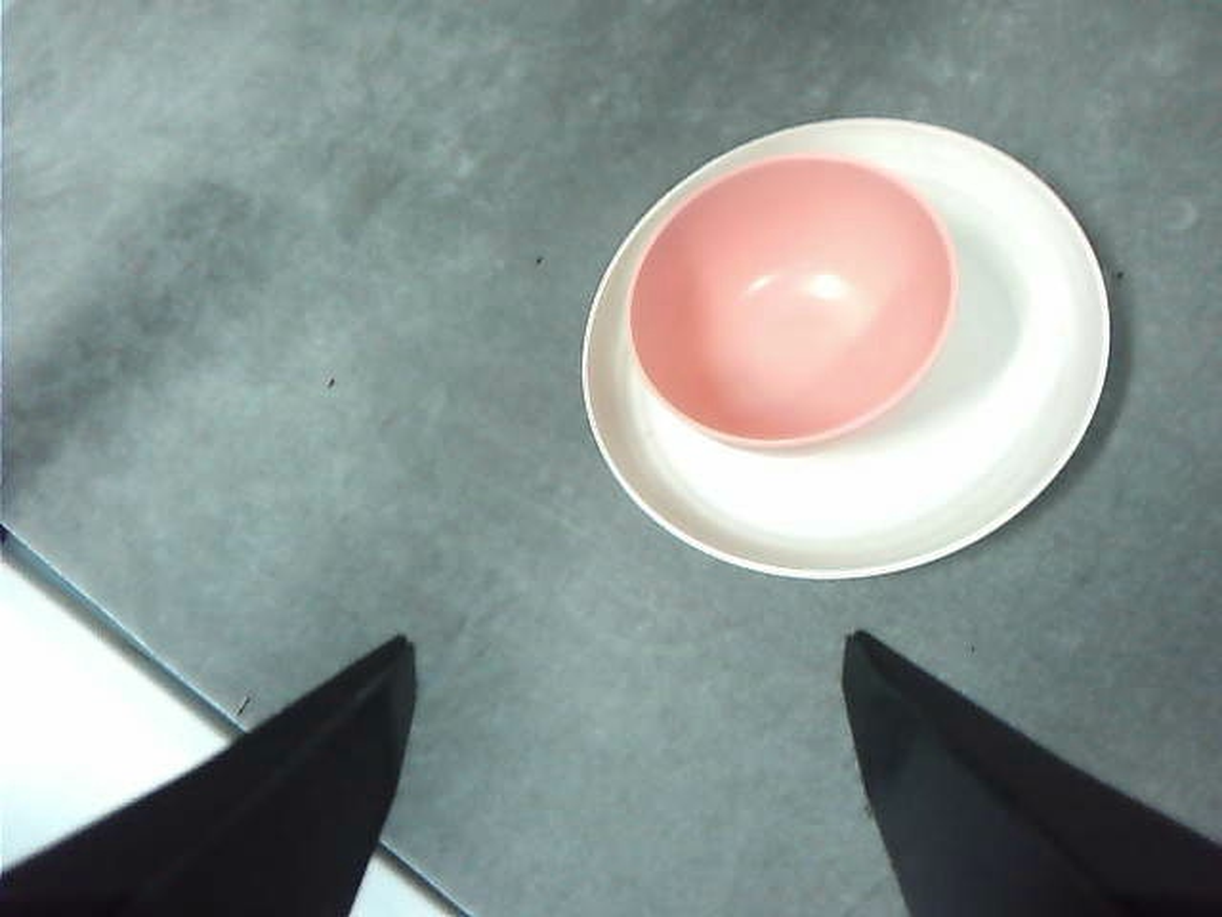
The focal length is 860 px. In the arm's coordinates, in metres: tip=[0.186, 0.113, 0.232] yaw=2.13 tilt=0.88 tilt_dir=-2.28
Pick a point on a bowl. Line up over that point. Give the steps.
Bowl: at (791, 306)
Going straight down, the gripper lands at: (825, 793)
Error right in the picture ~ 0.005 m (as if seen from straight overhead; perspective puts the point's pixel left of the landing spot)
Error up in the picture ~ 0.200 m
Picture right, in the arm's axes = (cos(yaw), sin(yaw)) = (cos(2.13), sin(2.13)) = (-0.531, 0.848)
Picture up, in the arm's axes = (-sin(yaw), cos(yaw)) = (-0.848, -0.531)
Move = error right * picture right + error up * picture up = 0.005 * (-0.531, 0.848) + 0.200 * (-0.848, -0.531) = (-0.172, -0.102) m
Goal = tip + move = (0.186, 0.113) + (-0.172, -0.102) = (0.014, 0.011) m
Length of the move = sqrt((-0.172)**2 + (-0.102)**2) = 0.200 m
Lined up before the move (within 0.02 m)? 0.200 >= 0.02, so no
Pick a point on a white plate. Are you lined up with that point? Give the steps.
White plate: at (898, 495)
Going straight down, the gripper lands at: (825, 793)
Error right in the picture ~ 0.038 m
Error up in the picture ~ 0.106 m
Picture right, in the arm's axes = (cos(yaw), sin(yaw)) = (cos(2.13), sin(2.13)) = (-0.531, 0.848)
Picture up, in the arm's axes = (-sin(yaw), cos(yaw)) = (-0.848, -0.531)
Move = error right * picture right + error up * picture up = 0.038 * (-0.531, 0.848) + 0.106 * (-0.848, -0.531) = (-0.110, -0.024) m
Goal = tip + move = (0.186, 0.113) + (-0.110, -0.024) = (0.076, 0.089) m
Length of the move = sqrt((-0.110)**2 + (-0.024)**2) = 0.113 m
Lined up (within 0.02 m)? 0.113 >= 0.02, so no
